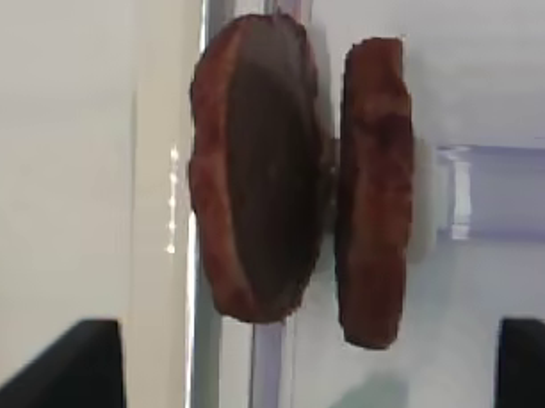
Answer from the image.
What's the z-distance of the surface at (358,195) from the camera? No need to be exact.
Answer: Around 0.22 meters
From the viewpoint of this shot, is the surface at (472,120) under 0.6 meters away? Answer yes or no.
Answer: Yes
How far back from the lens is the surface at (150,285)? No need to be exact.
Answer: Around 0.31 meters
